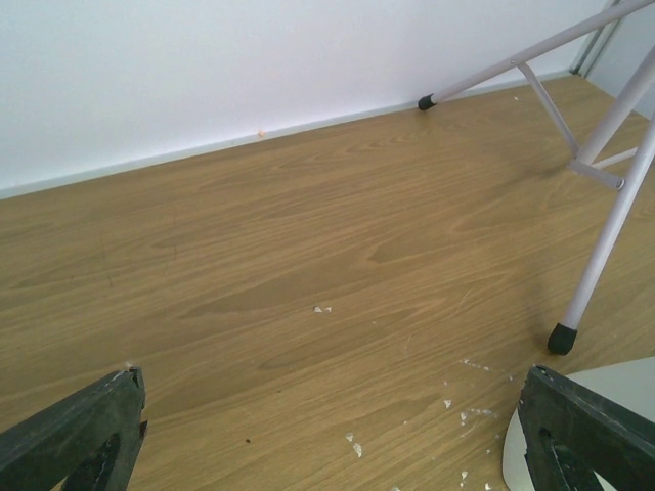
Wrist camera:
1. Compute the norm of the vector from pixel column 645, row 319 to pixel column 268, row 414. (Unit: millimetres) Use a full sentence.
Going straight from pixel column 645, row 319 to pixel column 268, row 414 covers 377mm.
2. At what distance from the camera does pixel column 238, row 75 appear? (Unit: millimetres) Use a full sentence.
Pixel column 238, row 75 sits 476mm from the camera.
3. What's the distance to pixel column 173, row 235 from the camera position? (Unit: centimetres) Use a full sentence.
The camera sees pixel column 173, row 235 at a depth of 41.7cm.
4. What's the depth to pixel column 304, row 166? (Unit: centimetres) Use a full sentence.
The range from the camera to pixel column 304, row 166 is 50.2cm.
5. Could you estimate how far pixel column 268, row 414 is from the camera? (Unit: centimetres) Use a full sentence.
Pixel column 268, row 414 appears at a camera distance of 31.3cm.
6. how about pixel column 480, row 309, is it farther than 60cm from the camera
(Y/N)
N
